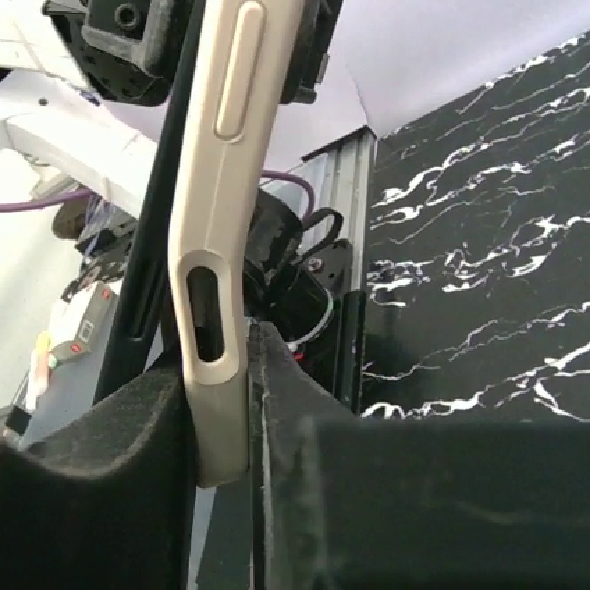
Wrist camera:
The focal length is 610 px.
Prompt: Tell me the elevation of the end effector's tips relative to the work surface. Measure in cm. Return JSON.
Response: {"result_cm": 24.4}

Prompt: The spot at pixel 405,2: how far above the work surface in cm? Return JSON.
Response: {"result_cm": 10.8}

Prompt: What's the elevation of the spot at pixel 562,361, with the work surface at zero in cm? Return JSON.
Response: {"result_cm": 0.0}

